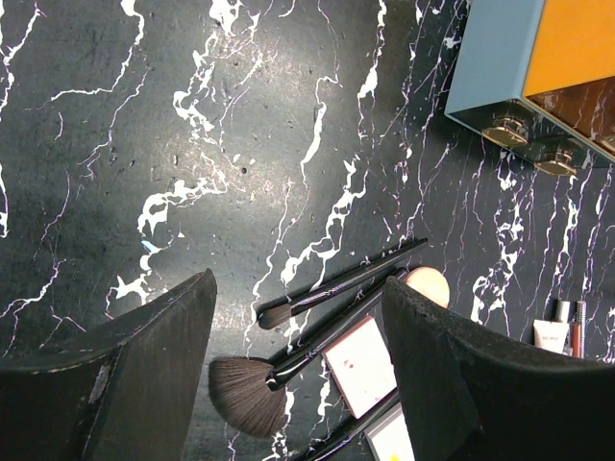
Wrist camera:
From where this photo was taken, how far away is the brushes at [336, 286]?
29.7 cm.
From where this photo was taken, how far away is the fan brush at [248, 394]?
27.2 cm.
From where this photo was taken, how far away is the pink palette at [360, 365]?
31.4 cm.
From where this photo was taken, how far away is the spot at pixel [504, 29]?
30.2 cm.
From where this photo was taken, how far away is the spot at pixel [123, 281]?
23.8 cm.
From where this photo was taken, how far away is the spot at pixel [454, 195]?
35.6 cm.
